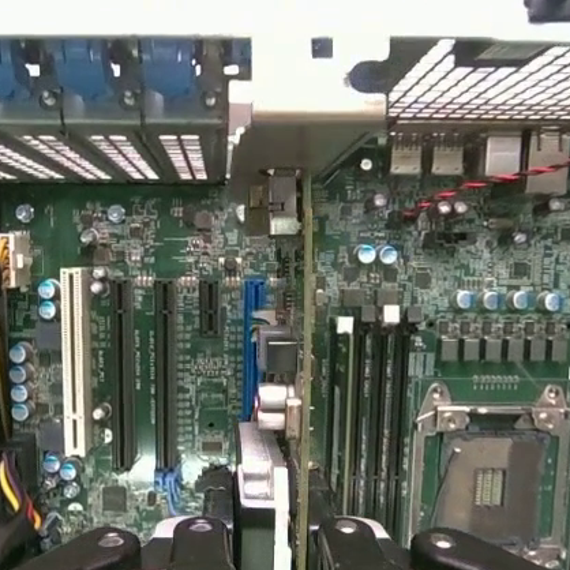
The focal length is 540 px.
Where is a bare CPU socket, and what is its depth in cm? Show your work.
Location: (490, 482)
Edges: (409, 472), (566, 474)
Apparent size = sqrt((566 - 409)^2 + (474 - 472)^2) = 157 px
Physical size: about 7.7 cm
Distance = focal length * physical size / apparent size = 540 * 7.7 / 157 = 26.5 cm
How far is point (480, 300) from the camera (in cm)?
24.5
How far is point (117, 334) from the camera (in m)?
0.24
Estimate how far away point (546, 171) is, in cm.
18.8
